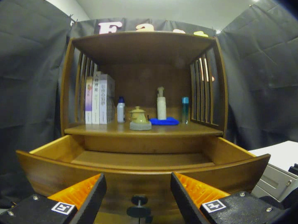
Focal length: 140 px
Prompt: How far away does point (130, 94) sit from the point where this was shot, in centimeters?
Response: Close to 74.1 centimeters.

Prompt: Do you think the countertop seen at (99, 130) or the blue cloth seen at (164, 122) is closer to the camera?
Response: The countertop, by the look of it.

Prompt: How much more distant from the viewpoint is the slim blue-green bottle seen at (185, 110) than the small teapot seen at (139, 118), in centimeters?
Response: It's 19.6 centimeters farther away.

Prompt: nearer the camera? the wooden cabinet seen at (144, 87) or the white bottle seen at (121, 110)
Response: Going with the white bottle.

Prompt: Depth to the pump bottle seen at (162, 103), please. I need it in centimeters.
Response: Depth: 66.5 centimeters.

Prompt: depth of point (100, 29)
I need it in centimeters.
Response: Roughly 115.4 centimeters.

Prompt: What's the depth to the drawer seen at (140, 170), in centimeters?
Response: Somewhere near 18.6 centimeters.

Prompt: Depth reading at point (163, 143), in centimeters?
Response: 51.1 centimeters from the camera.

